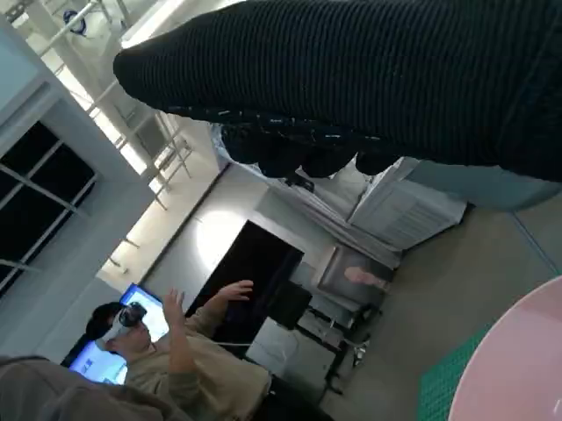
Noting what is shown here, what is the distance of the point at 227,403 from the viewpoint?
1.158 m

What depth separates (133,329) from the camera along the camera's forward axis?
4.023 feet

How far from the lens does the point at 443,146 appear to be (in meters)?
0.067

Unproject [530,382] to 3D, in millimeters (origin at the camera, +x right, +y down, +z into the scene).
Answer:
(163, 113, 230)

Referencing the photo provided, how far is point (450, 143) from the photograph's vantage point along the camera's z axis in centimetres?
6.6

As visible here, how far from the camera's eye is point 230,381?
1219mm

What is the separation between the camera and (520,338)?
233 millimetres

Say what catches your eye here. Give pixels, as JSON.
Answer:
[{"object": "headset", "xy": [132, 315]}]

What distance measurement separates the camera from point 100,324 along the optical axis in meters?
1.219

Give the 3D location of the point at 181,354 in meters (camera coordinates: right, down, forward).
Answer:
(-0.290, 0.429, 1.035)

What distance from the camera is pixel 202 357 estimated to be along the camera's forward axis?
1253 millimetres
